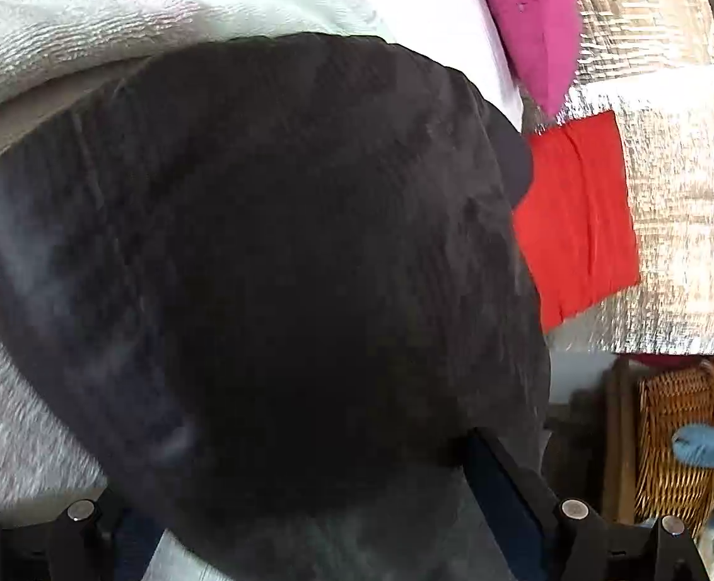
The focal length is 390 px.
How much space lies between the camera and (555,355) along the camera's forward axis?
1101mm

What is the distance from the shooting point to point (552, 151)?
0.662m

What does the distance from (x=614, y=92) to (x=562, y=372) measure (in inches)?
32.91

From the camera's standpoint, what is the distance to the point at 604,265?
793 mm

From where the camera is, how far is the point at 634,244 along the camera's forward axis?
77.1 cm

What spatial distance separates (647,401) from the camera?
669 mm

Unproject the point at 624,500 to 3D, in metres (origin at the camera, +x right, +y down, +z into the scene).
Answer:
(0.535, 0.386, 0.540)

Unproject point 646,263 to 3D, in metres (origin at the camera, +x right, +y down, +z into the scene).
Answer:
(0.735, -0.086, 0.784)

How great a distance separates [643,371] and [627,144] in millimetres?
539

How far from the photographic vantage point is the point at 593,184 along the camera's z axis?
71.8 cm

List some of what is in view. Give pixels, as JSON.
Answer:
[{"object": "dark garment", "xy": [263, 283]}, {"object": "silver mat", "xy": [661, 176]}, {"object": "wicker basket", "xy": [673, 441]}]

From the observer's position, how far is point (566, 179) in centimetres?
69.1

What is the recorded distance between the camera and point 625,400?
75.5cm
